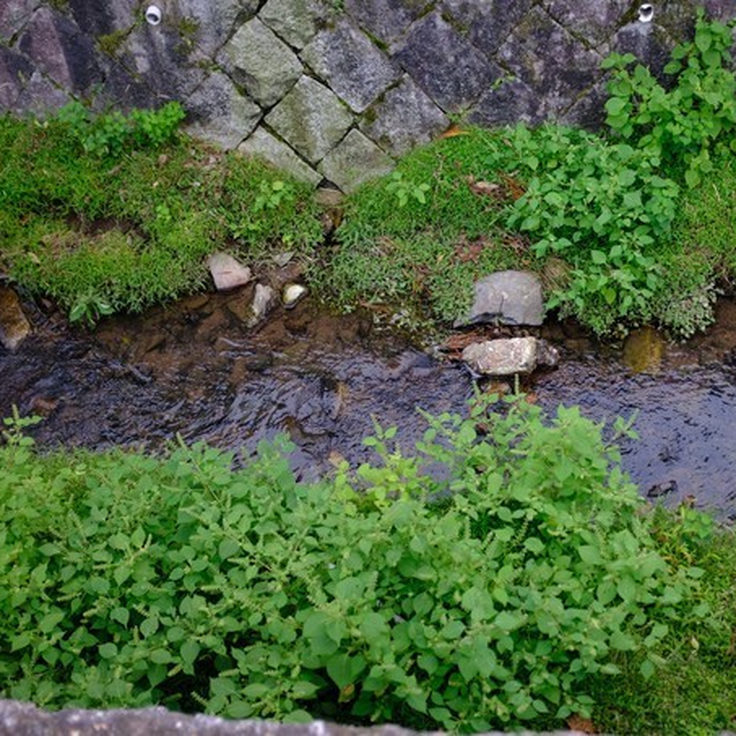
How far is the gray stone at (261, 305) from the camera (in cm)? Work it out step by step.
Edge pixels: (262, 283), (252, 327)
Actual size ≈ 27.8 cm
Size in pixels = √((262 − 252)² + (327 − 283)²) = 45 px
Focal length ≈ 870 px
Distance = focal length × actual size / size in pixels = 870 × 27.8 / 45 = 537.5 cm
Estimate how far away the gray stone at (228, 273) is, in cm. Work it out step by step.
Edge pixels: (208, 271), (250, 271)
Actual size ≈ 26.1 cm
Size in pixels = 250 − 208 = 42 px
Distance = focal length × actual size / size in pixels = 870 × 26.1 / 42 = 540.6 cm
